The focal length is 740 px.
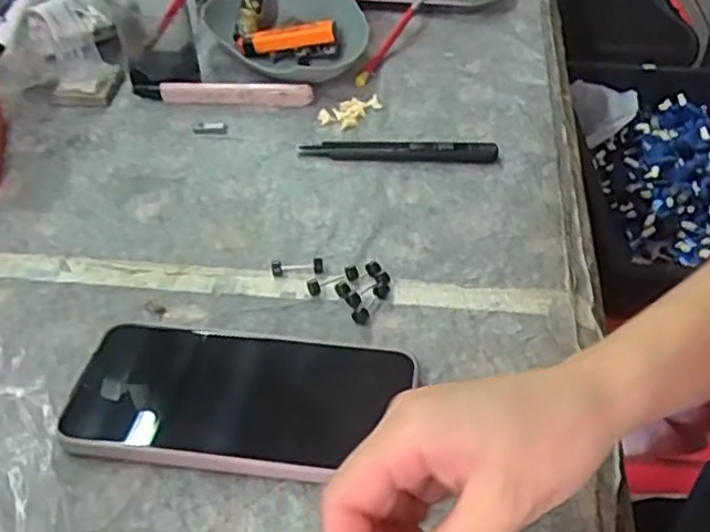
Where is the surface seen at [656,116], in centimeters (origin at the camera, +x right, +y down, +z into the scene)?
(40.6, -20.2, 98.1)

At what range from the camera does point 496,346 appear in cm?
39.2

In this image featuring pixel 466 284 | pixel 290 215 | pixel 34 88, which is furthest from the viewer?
pixel 34 88

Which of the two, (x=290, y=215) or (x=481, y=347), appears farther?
(x=290, y=215)

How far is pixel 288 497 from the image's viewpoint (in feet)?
1.091

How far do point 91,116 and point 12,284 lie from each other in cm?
17.8

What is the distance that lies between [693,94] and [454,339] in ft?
2.441

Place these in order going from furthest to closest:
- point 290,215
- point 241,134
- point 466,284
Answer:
point 241,134
point 290,215
point 466,284

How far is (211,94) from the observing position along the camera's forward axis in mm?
578

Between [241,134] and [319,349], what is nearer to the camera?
[319,349]

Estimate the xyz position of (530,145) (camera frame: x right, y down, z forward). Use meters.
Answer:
(0.125, -0.086, 0.523)

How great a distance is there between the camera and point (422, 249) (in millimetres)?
450

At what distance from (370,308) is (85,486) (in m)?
0.167

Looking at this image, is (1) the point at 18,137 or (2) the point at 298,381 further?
(1) the point at 18,137

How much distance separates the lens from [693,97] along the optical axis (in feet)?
3.168

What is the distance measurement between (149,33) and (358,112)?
0.180 metres

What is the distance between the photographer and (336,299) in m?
0.422

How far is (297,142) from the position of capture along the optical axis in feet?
1.763

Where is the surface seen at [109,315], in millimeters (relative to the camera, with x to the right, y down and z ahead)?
(-132, 27, 412)

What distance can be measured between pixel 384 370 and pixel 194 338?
10.1 cm

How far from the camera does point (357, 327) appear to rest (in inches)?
15.99

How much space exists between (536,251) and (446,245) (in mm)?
54

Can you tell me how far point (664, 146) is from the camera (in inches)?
35.05
